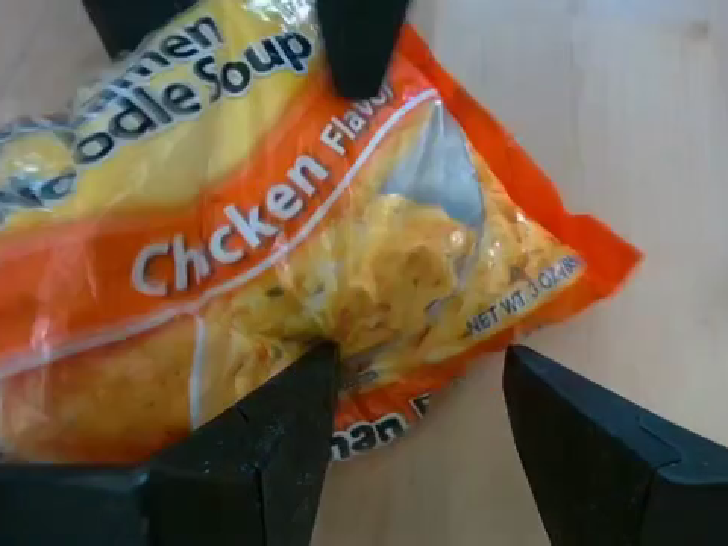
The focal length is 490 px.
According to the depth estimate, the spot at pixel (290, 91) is 10.0 centimetres from the camera.
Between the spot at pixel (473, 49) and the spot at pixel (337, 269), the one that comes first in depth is the spot at pixel (337, 269).
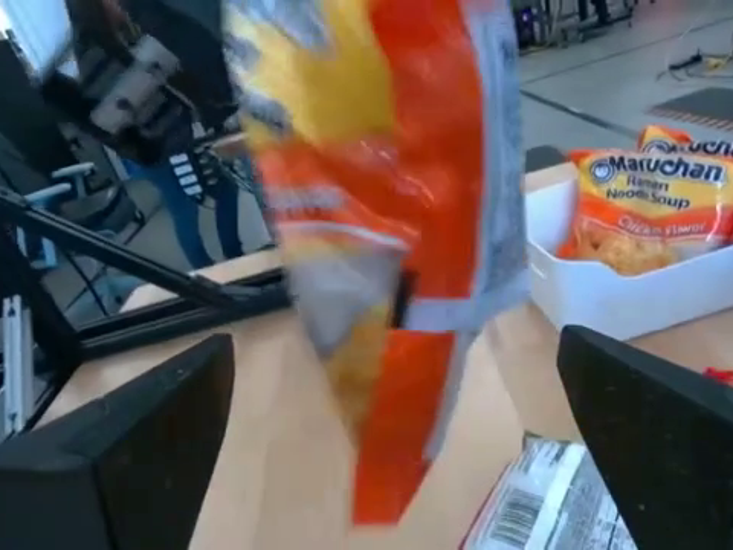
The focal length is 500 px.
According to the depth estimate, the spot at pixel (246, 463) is 38.0 centimetres from the camera.
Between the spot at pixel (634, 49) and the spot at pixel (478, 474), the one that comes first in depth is the spot at pixel (478, 474).
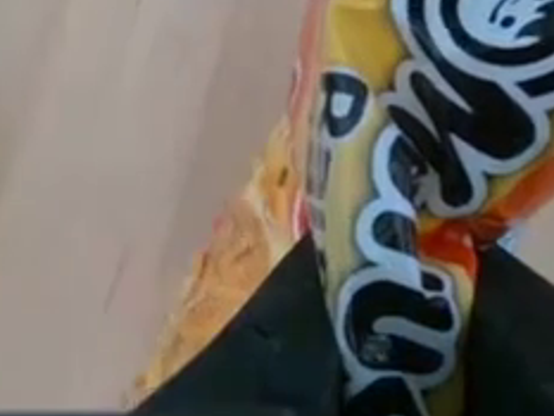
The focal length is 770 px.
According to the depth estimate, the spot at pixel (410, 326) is 7.5 centimetres from the camera.
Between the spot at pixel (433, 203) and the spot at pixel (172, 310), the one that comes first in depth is the spot at pixel (433, 203).
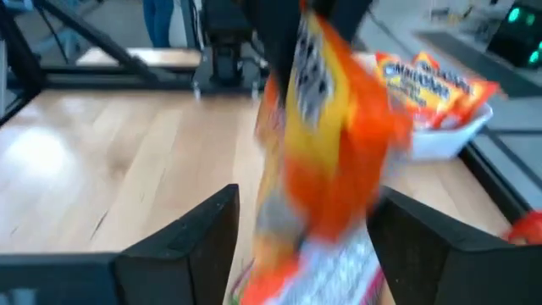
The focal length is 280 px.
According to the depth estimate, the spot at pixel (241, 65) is 52.7 centimetres from the camera.
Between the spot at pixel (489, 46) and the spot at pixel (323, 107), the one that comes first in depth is the spot at pixel (323, 107).
